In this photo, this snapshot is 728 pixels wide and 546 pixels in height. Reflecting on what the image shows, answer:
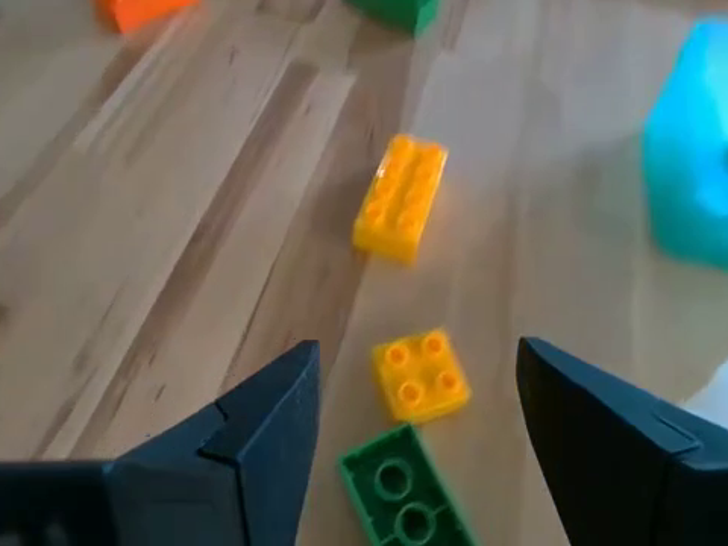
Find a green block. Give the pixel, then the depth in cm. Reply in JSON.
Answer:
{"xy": [399, 486], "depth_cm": 17.7}

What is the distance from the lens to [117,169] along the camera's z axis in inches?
10.48

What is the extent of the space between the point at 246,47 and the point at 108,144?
0.369ft

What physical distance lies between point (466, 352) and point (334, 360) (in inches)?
2.40

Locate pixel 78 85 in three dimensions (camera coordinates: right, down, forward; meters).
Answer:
(-0.170, -0.112, 0.296)

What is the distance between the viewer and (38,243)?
24.0 centimetres

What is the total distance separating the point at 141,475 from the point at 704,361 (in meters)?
0.27

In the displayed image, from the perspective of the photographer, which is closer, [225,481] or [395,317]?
[225,481]

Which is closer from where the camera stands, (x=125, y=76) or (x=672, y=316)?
(x=672, y=316)

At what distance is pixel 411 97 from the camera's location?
0.31 meters

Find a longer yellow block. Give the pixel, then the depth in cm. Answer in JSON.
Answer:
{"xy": [401, 197], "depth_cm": 24.5}

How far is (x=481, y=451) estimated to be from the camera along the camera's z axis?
0.20 metres

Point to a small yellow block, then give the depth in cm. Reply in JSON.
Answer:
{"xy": [420, 375], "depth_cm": 19.9}

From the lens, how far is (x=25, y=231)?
0.796ft

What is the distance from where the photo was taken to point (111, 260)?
238 mm

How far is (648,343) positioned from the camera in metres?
0.24

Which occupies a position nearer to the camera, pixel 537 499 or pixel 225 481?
pixel 225 481

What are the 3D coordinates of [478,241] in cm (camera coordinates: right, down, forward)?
(6.1, -1.6, 25.9)

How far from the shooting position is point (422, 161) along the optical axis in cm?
25.7

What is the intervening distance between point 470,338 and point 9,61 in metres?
0.32
